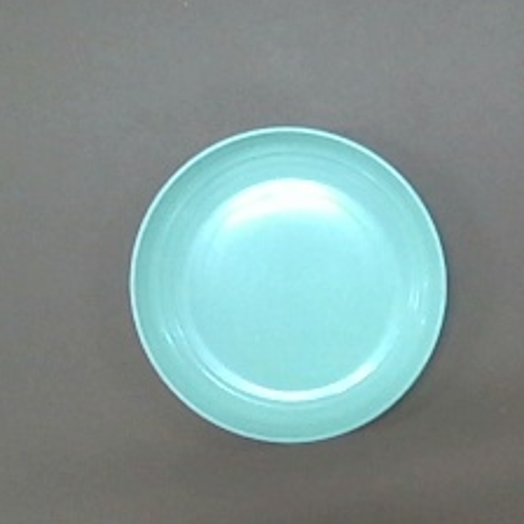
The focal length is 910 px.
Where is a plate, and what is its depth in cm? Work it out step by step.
Location: (288, 272)
Edge pixels: (132, 284), (445, 284)
Size in pixels = 445 - 132 = 313 px
Real size ≈ 19.6 cm
Distance = focal length * real size / size in pixels = 910 * 19.6 / 313 = 57.0 cm
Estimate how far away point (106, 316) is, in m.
0.592
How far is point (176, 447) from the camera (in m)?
0.604
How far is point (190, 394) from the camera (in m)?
0.578
